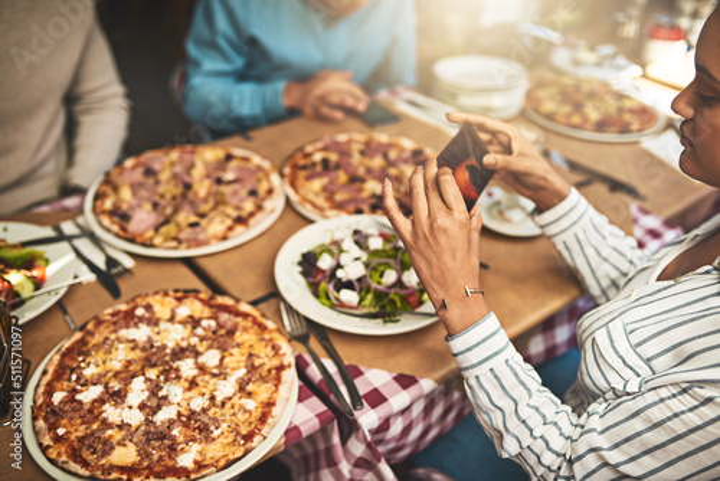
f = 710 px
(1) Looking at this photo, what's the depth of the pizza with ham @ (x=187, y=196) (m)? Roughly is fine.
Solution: 1.17 m
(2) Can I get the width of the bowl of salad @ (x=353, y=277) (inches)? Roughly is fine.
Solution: 9 in
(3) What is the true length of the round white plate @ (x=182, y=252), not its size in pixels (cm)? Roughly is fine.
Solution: 28 cm
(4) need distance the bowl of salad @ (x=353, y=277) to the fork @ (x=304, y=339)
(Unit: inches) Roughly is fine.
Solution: 4 in
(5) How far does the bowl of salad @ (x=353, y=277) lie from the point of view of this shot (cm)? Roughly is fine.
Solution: 97 cm
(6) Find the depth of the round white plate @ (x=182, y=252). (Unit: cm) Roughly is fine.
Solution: 104 cm
